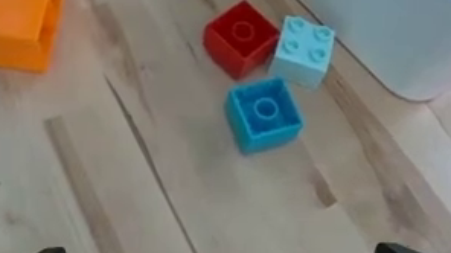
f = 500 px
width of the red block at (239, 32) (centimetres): 3.8
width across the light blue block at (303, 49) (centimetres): 3.1
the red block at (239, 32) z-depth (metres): 0.292
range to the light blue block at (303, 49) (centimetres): 28.9
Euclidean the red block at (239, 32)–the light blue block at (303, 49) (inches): 1.5
